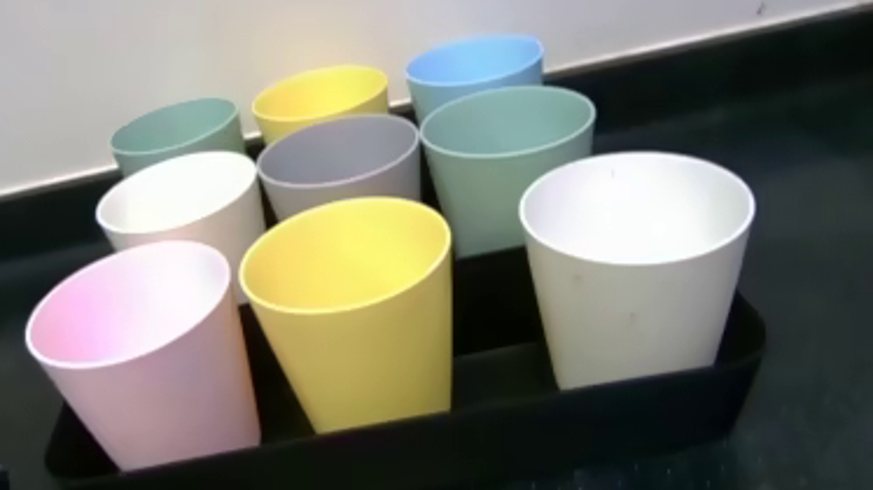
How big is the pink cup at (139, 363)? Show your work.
Real size ≈ 8.5 cm
Endpoints: (118, 252), (158, 463)
Apparent size = √((158 − 118)² + (463 − 252)²) = 215 px
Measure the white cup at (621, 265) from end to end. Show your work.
Real size ≈ 6.8 cm
Endpoints: (536, 280), (745, 245)
Apparent size = √((745 − 536)² + (280 − 245)²) = 212 px
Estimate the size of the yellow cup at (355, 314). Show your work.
Real size ≈ 8.9 cm
Endpoints: (336, 201), (373, 422)
Apparent size = √((373 − 336)² + (422 − 201)²) = 224 px
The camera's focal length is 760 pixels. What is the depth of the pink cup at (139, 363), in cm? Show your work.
Depth = focal length × real size ÷ apparent size = 760 × 8.5 ÷ 215 = 30.0 cm
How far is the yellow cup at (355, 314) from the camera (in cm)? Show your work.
Depth = focal length × real size ÷ apparent size = 760 × 8.9 ÷ 224 = 30.2 cm
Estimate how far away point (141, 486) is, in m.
0.27
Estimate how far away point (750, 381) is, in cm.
26.4
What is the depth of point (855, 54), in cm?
49.7
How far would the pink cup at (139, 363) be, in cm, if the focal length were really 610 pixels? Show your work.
Depth = focal length × real size ÷ apparent size = 610 × 8.5 ÷ 215 = 24.1 cm
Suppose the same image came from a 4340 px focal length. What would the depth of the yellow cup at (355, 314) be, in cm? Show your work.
Depth = focal length × real size ÷ apparent size = 4340 × 8.9 ÷ 224 = 172.4 cm
